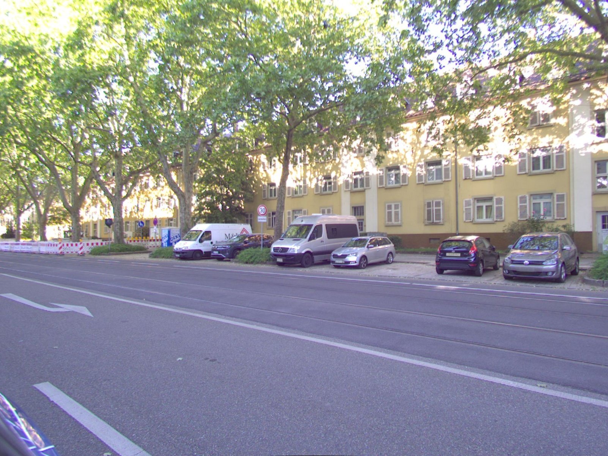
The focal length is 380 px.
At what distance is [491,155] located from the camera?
83.3 feet

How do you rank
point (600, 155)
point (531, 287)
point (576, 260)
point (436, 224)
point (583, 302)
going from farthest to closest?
point (436, 224) → point (600, 155) → point (576, 260) → point (531, 287) → point (583, 302)

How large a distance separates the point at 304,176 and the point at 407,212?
11085 millimetres

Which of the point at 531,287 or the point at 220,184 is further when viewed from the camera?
the point at 220,184

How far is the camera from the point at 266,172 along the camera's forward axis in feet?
130

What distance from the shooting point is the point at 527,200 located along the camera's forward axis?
23770 millimetres

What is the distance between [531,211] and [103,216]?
62293 millimetres

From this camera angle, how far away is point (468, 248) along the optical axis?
537 inches

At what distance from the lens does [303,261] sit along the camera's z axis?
60.0 ft

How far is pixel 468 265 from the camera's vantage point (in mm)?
13637

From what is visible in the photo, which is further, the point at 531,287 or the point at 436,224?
the point at 436,224

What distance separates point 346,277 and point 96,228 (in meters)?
62.9

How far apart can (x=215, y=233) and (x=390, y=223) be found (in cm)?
1359

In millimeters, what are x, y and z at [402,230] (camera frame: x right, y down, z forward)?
(7721, 220, 29479)

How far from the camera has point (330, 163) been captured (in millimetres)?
34217

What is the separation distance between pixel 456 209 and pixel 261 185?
806 inches

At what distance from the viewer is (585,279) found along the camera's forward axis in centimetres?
1225

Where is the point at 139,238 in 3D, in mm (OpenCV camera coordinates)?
(-21407, 1355, 50139)

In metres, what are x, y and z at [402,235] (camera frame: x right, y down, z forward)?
(7.71, 0.58, 29.42)

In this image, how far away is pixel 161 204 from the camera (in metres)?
51.9

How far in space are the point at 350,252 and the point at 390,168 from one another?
49.2 feet

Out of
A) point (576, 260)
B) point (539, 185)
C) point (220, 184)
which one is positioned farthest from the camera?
point (220, 184)

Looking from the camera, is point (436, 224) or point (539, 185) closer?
point (539, 185)
